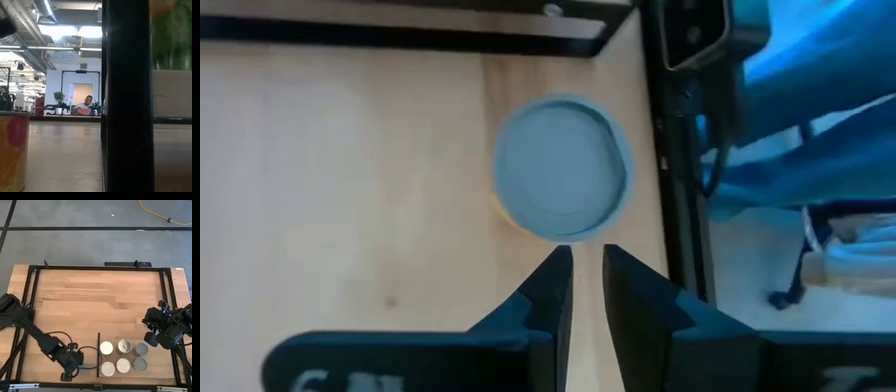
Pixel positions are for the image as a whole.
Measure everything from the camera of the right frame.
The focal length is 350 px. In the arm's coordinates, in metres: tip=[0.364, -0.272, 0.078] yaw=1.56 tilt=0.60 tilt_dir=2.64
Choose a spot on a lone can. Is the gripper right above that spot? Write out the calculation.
Lone can: pixel (562, 166)
Going straight down, the gripper lands at: (528, 261)
Offset right in the picture ≈ 0.007 m
Offset up in the picture ≈ 0.040 m
Picture right, in the arm's axes = (cos(yaw), sin(yaw)) = (cos(1.56), sin(1.56)) = (0.011, 1.000)
Picture up, in the arm's axes = (-sin(yaw), cos(yaw)) = (-1.000, 0.011)
Move = offset right * picture right + offset up * picture up = 0.007 * (0.011, 1.000) + 0.040 * (-1.000, 0.011) = (-0.040, 0.007) m
New position = tip + move = (0.364, -0.272) + (-0.040, 0.007) = (0.324, -0.265) m
Length of the move = sqrt((-0.040)^2 + 0.007^2) = 0.041 m
Lined up (within 0.02 m)? 0.041 >= 0.02, so no
